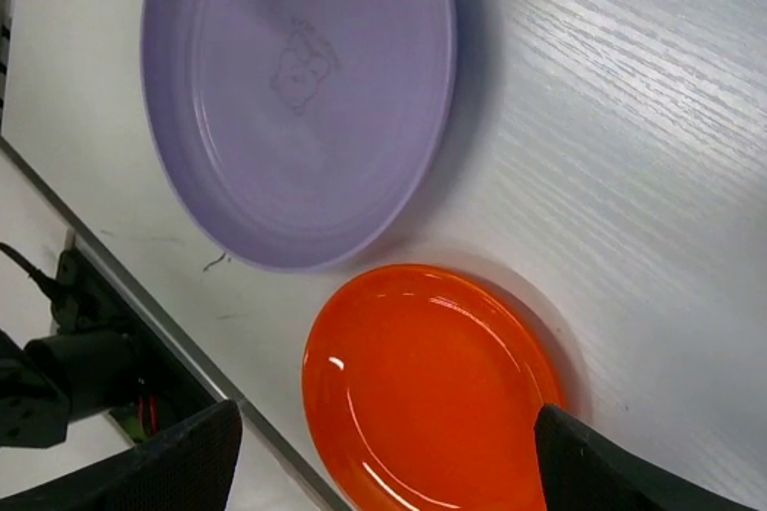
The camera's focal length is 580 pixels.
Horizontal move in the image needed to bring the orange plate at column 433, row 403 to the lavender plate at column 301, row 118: left.
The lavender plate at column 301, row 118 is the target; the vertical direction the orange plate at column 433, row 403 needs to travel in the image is up.
